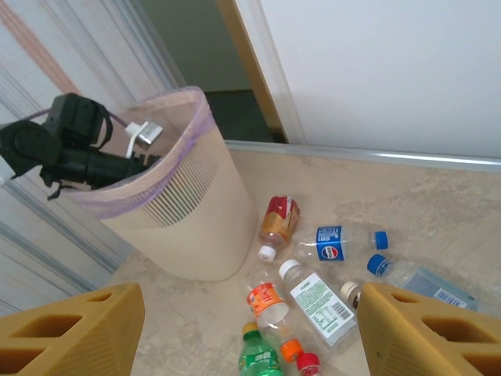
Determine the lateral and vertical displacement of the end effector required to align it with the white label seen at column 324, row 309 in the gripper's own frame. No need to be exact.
4 inches right, then 12 inches down.
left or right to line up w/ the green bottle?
Right.
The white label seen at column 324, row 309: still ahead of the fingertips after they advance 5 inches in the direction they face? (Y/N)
Y.
